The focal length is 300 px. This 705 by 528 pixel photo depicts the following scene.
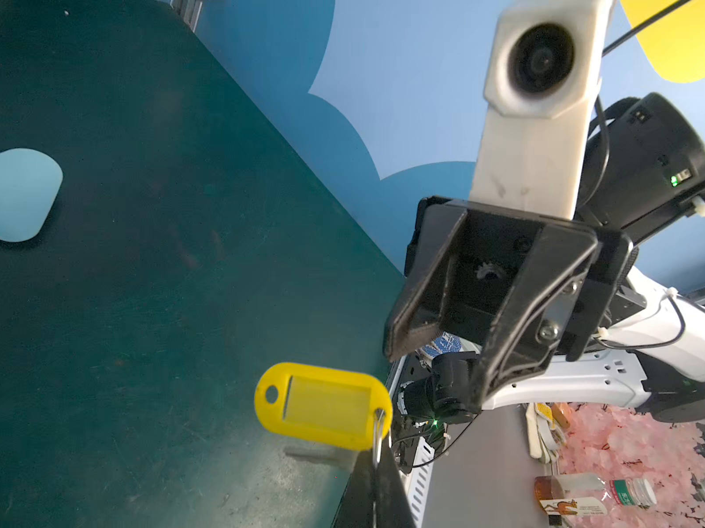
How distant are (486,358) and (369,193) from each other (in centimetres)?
58.9

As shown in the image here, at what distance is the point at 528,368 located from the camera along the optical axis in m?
0.117

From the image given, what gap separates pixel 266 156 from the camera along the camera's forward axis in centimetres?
57.1

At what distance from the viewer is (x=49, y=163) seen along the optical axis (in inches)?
12.70

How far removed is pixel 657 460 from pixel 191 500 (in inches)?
36.76

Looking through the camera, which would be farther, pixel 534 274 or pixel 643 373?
pixel 643 373

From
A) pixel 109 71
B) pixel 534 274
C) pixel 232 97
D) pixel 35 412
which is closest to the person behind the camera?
pixel 534 274

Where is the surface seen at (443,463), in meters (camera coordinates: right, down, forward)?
(0.159, 0.323, 0.474)

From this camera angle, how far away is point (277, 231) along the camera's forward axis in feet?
1.639

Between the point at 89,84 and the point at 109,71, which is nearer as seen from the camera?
the point at 89,84

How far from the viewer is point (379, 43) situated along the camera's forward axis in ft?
1.777

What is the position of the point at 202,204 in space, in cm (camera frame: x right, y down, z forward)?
(-20.7, -7.4, 43.6)

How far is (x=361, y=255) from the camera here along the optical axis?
2.010 ft

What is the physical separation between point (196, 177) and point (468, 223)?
1.396 ft

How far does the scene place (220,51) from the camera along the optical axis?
636 mm

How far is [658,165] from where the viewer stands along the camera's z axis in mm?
162

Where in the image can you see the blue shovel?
(6, 196)

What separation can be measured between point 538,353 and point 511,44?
11.8 cm
